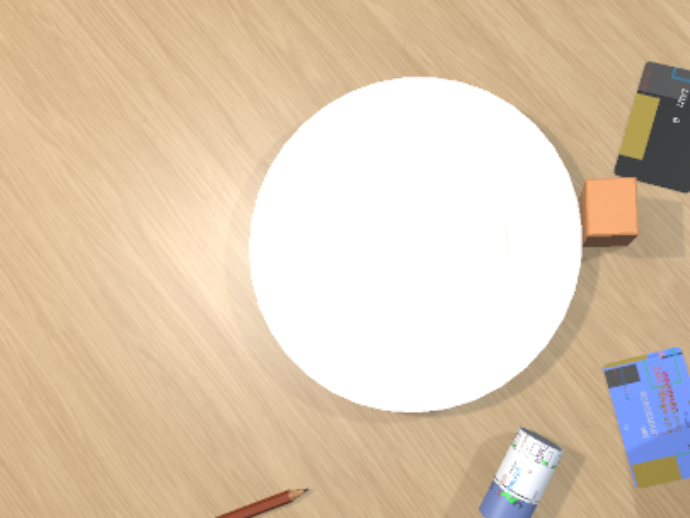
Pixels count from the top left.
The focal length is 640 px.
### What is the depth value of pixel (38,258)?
55.7cm

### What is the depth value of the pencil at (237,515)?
47.1cm

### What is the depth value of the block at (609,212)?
38.2cm

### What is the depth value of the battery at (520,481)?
39.3cm

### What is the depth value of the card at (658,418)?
40.1cm

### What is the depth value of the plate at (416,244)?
46.3cm

